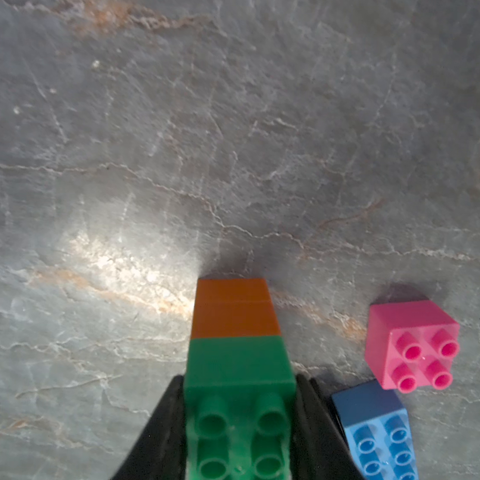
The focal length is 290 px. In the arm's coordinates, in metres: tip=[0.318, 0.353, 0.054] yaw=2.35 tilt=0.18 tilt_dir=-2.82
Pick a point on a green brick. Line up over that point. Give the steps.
Green brick: pixel (239, 363)
Where the gripper would land: (236, 395)
Gap right in the image ≈ 0.001 m
Gap up in the image ≈ 0.015 m
Image right, in the arm's axes = (cos(yaw), sin(yaw)) = (cos(2.35), sin(2.35)) = (-0.703, 0.711)
Image up, in the arm's axes = (-sin(yaw), cos(yaw)) = (-0.711, -0.703)
Move = gap right * image right + gap up * image up = 0.001 * (-0.703, 0.711) + 0.015 * (-0.711, -0.703) = (-0.011, -0.010) m
Target = tip + move = (0.318, 0.353) + (-0.011, -0.010) = (0.307, 0.343) m
Distance to move = sqrt((-0.011)^2 + (-0.010)^2) = 0.015 m
Lined up to begin with (within 0.02 m)? 0.015 < 0.02, so yes
